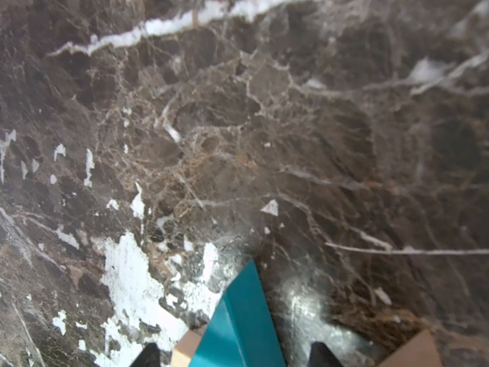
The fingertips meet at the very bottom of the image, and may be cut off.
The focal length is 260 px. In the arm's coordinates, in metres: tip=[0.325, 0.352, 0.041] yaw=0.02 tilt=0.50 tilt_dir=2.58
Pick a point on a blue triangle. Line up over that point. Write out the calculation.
Blue triangle: pixel (242, 339)
Going straight down, the gripper lands at: (234, 359)
Offset right in the image ≈ 0.003 m
Offset up in the image ≈ 0.008 m
Image right, in the arm's axes = (cos(yaw), sin(yaw)) = (cos(0.02), sin(0.02)) = (1.000, 0.020)
Image up, in the arm's axes = (-sin(yaw), cos(yaw)) = (-0.020, 1.000)
Move = offset right · image right + offset up · image up = 0.003 · (1.000, 0.020) + 0.008 · (-0.020, 1.000) = (0.003, 0.008) m
Goal = tip + move = (0.325, 0.352) + (0.003, 0.008) = (0.328, 0.360) m
Length of the move = √(0.003² + 0.008²) = 0.009 m
Lined up before moving (within 0.02 m)? 0.009 < 0.02, so yes
